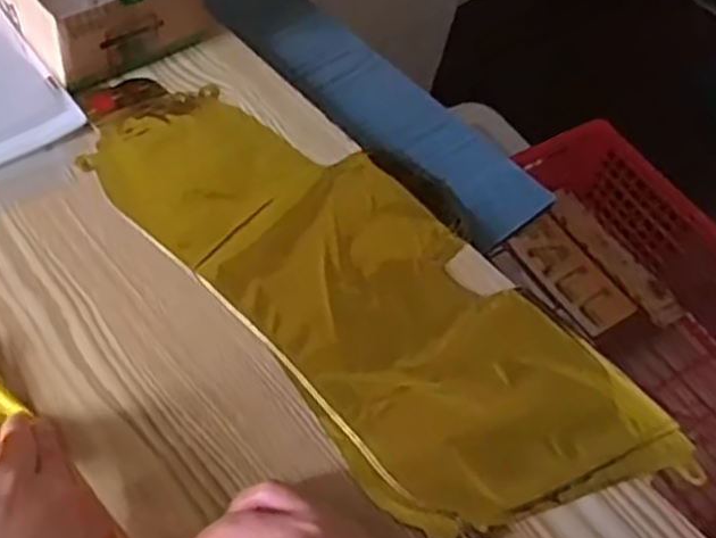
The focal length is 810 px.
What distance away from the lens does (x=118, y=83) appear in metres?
0.601

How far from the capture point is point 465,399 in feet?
1.626

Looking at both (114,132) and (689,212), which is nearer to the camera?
(114,132)

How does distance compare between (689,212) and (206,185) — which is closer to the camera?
(206,185)

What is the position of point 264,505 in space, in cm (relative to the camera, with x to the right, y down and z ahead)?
(-4.8, 11.8, 41.0)

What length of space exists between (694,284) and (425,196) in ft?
1.877

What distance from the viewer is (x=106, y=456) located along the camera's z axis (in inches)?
17.33

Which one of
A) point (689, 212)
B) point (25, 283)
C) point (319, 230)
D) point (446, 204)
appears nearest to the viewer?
point (25, 283)

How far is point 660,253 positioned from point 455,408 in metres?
0.662

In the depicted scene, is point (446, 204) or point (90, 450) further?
point (446, 204)

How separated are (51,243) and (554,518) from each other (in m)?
0.345

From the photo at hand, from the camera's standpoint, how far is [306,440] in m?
0.465

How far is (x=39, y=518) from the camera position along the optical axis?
353 mm

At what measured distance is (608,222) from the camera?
1089mm

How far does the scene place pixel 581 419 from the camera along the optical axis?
501 millimetres

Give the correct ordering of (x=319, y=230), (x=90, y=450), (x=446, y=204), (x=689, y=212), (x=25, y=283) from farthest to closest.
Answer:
(x=689, y=212) > (x=446, y=204) > (x=319, y=230) > (x=25, y=283) > (x=90, y=450)

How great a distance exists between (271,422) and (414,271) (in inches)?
5.57

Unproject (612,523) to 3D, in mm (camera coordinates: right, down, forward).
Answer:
(137, 139, 471)

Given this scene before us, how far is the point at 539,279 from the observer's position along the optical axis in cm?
104.4

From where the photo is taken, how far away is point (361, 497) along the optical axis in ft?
1.485

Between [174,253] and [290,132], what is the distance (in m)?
0.137

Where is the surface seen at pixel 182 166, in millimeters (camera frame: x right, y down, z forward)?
(-125, -73, 561)

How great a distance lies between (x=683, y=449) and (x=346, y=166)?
275mm
